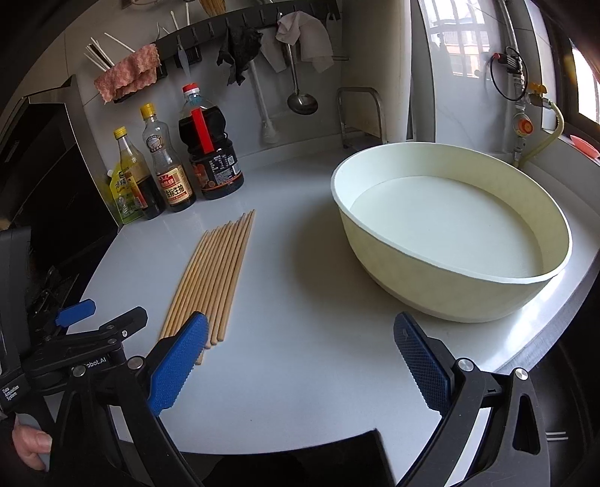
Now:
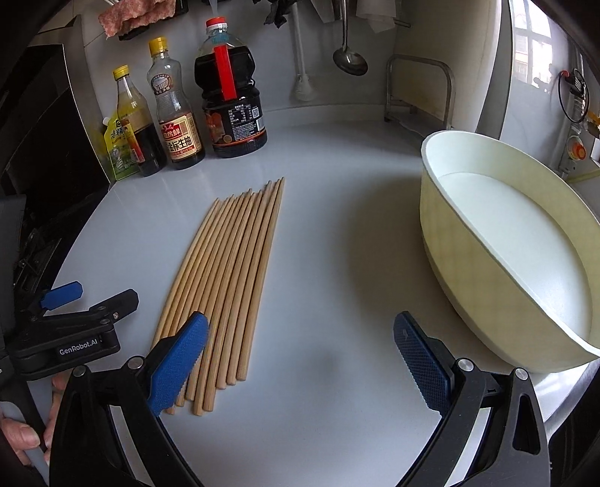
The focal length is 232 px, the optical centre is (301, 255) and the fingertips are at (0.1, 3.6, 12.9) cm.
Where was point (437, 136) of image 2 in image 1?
[357, 156]
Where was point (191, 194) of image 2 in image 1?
[187, 231]
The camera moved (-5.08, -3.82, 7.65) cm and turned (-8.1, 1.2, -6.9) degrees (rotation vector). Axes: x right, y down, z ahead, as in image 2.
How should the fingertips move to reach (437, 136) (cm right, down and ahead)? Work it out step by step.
Same point in image 1: (357, 156)
Lens distortion: too large to triangulate
Depth ≈ 18.2 cm
Right of the camera ≈ 13.8 cm
Down from the camera ≈ -12.1 cm
Offset = (right, down, depth) - fingertips = (13.8, -12.1, 18.2) - (0.1, 3.6, 12.9) = (13.7, -15.7, 5.3) cm
Between the fingers? no
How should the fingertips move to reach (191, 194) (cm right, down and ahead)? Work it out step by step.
Same point in image 1: (187, 231)
Lens distortion: too large to triangulate
Depth ≈ 29.5 cm
Right of the camera ≈ -15.7 cm
Down from the camera ≈ -8.8 cm
Offset = (right, down, depth) - fingertips = (-15.7, -8.8, 29.5) - (0.1, 3.6, 12.9) = (-15.8, -12.4, 16.6) cm
Between the fingers? no
